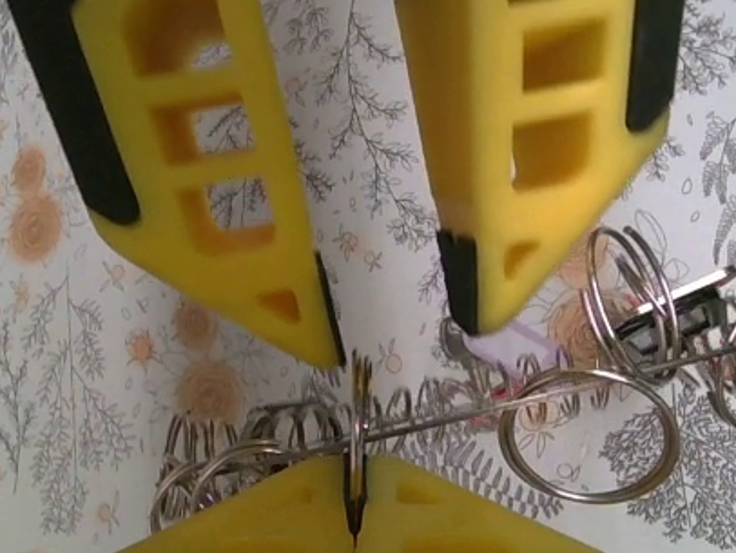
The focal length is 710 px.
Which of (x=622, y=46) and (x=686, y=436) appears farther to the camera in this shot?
(x=686, y=436)

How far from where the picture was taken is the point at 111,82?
0.249ft

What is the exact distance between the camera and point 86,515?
38.9 centimetres

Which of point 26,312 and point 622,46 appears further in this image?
point 26,312

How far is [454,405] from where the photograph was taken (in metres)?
0.320

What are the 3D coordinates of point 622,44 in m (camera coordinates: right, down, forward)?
(0.030, -0.027, 0.083)

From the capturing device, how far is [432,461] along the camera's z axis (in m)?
0.321

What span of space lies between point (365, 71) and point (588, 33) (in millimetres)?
293

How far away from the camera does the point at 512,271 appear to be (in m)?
0.096

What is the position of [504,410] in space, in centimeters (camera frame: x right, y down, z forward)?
(5.8, 5.7, 30.6)

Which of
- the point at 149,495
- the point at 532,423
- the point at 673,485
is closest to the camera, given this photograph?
the point at 673,485

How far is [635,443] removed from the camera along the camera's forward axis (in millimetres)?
290

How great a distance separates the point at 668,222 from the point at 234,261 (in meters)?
0.253

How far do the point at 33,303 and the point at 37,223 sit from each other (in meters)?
0.051

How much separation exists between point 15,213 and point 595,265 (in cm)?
35.9

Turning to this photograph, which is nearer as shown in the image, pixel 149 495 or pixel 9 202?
pixel 149 495

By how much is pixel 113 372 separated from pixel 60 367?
0.041m

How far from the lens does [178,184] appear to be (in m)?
0.083

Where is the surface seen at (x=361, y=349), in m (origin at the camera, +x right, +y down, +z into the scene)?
(-0.003, 0.034, 0.342)

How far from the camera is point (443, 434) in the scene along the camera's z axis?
320 mm

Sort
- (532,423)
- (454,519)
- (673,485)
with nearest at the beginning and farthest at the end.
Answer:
1. (454,519)
2. (673,485)
3. (532,423)

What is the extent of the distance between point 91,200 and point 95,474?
35.2cm

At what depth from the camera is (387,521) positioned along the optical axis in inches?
2.99
